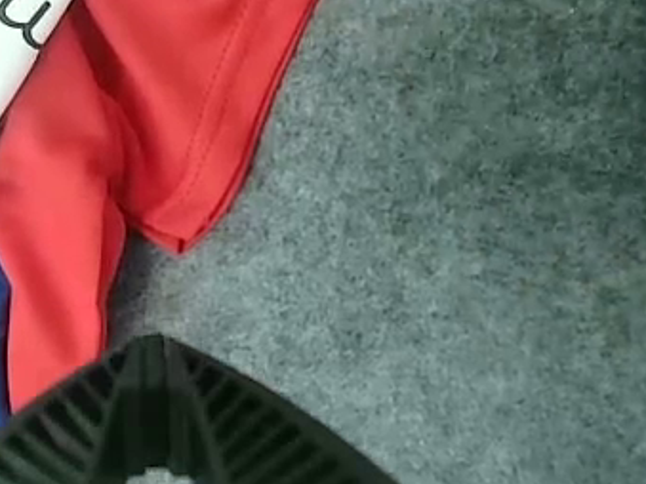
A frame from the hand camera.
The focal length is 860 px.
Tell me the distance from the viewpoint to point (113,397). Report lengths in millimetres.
115 millimetres
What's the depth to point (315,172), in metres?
0.257 metres
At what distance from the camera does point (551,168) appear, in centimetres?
25.6 centimetres
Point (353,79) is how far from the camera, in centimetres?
25.7 centimetres
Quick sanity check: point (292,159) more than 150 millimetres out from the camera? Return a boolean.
true
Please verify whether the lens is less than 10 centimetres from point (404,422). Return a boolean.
false
